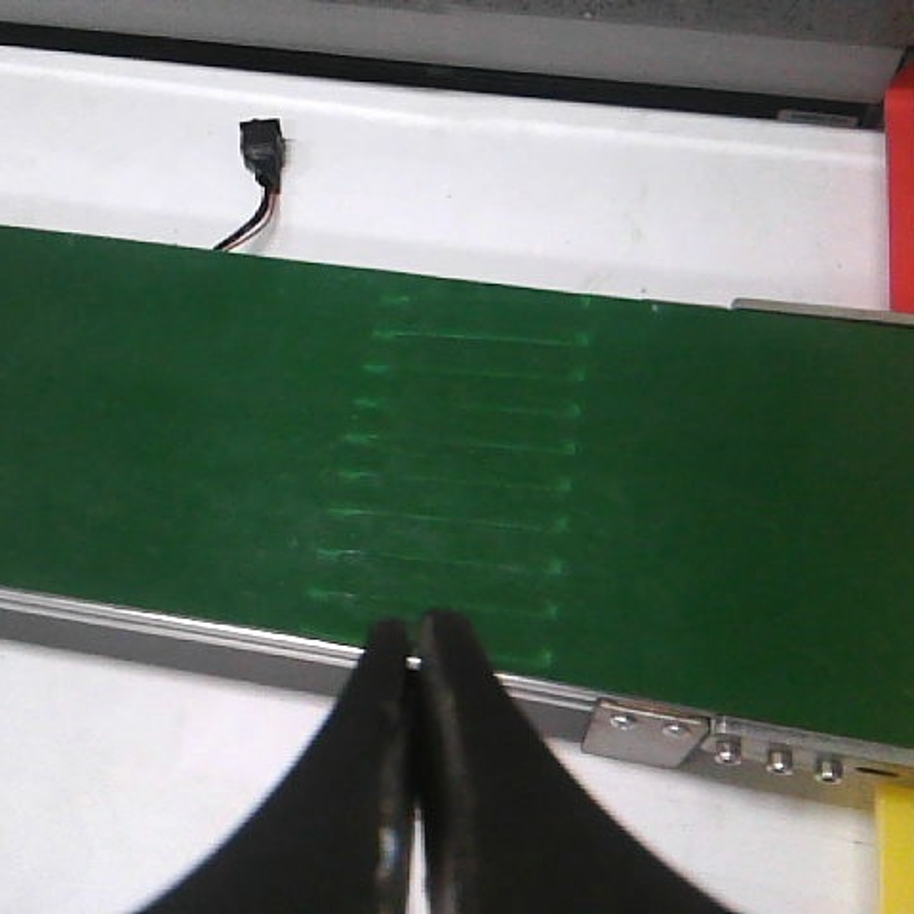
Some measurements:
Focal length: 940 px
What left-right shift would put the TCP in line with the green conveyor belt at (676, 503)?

8.2cm right

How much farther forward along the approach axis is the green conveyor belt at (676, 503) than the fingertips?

approx. 18.4cm

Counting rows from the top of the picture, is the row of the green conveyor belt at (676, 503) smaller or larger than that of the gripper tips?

smaller

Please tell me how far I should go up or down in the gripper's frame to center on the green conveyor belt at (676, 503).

5.9cm down

